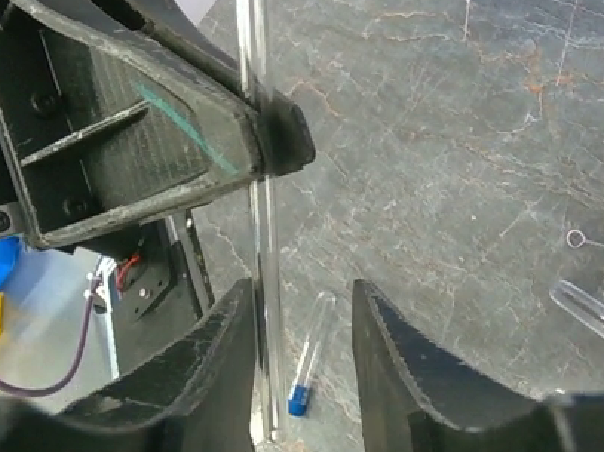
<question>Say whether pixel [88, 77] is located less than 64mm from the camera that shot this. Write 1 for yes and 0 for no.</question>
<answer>0</answer>
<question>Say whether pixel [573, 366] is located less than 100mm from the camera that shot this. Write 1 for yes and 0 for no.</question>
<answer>0</answer>
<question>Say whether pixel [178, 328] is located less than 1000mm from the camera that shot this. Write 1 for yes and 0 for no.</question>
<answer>1</answer>
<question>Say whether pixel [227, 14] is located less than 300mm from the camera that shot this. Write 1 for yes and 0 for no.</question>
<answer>0</answer>
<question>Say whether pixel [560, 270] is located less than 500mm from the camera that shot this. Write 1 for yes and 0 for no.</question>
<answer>1</answer>
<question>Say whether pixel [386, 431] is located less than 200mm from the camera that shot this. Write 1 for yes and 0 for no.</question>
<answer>1</answer>
